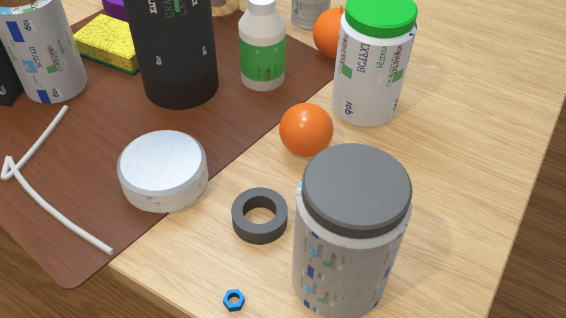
**Question:** Of the surface at (520, 267) and the surface at (93, 31), which has the smaller depth?
**Answer:** surface at (93, 31)

**Question:** Let me know the depth of the surface at (383, 72). Measure in cm. Round it.
**Answer:** 52

**Question:** How far from the camera would you say the bottle at (262, 46) is? Measure in cm. Round it.
**Answer:** 57

**Question:** What's the depth to the jar at (373, 59)? Measure in cm. Round it.
**Answer:** 51

